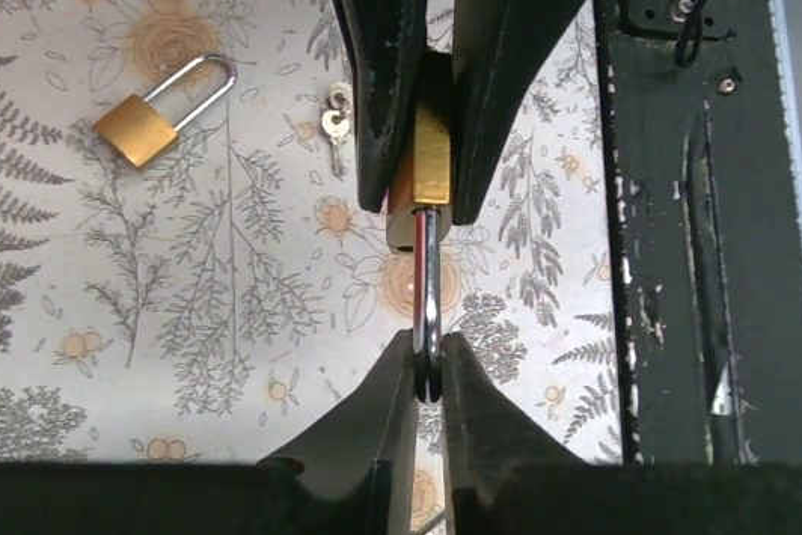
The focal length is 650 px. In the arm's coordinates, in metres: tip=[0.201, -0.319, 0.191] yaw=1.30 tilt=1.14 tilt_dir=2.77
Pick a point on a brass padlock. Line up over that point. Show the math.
Brass padlock: pixel (137, 131)
Spot straight below the gripper: (354, 387)
Error right in the picture ≈ -0.108 m
Error up in the picture ≈ 0.114 m
Picture right, in the arm's axes = (cos(yaw), sin(yaw)) = (cos(1.30), sin(1.30)) = (0.267, 0.964)
Picture up, in the arm's axes = (-sin(yaw), cos(yaw)) = (-0.964, 0.267)
Move = error right × picture right + error up × picture up = -0.108 × (0.267, 0.964) + 0.114 × (-0.964, 0.267) = (-0.139, -0.074) m
Goal = tip + move = (0.201, -0.319) + (-0.139, -0.074) = (0.062, -0.393) m
Length of the move = √((-0.139)² + (-0.074)²) = 0.157 m
Lined up to begin with (within 0.02 m)? 0.157 ≥ 0.02, so no
